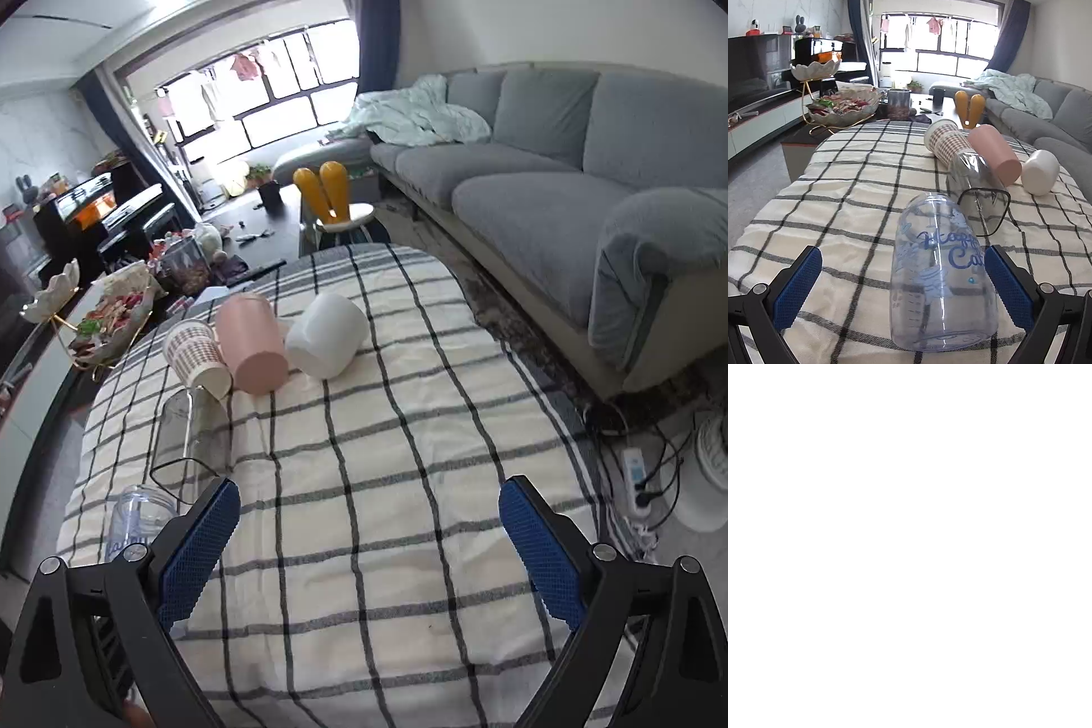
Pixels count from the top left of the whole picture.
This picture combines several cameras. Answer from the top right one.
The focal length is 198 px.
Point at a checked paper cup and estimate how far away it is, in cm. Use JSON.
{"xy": [946, 143], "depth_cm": 30.7}
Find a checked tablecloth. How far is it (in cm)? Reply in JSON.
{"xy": [847, 198], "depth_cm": 25.2}
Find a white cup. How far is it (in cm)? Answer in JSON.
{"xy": [1041, 172], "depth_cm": 25.3}
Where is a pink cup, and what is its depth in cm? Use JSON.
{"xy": [994, 154], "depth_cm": 28.3}
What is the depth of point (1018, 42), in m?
2.12
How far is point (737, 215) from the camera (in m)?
0.83
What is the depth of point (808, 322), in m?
0.12
